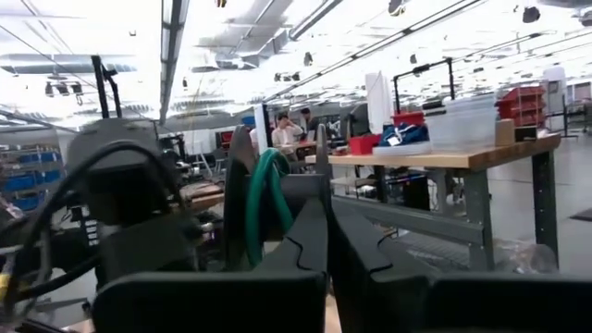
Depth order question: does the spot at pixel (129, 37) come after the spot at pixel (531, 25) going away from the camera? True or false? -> false
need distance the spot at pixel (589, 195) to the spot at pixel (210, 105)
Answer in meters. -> 5.33 m
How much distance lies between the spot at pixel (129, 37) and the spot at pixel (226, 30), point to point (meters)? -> 1.37 m
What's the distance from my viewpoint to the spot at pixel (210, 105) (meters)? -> 5.33 m
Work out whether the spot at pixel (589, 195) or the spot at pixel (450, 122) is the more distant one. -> the spot at pixel (589, 195)
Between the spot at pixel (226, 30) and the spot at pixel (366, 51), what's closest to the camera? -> the spot at pixel (226, 30)
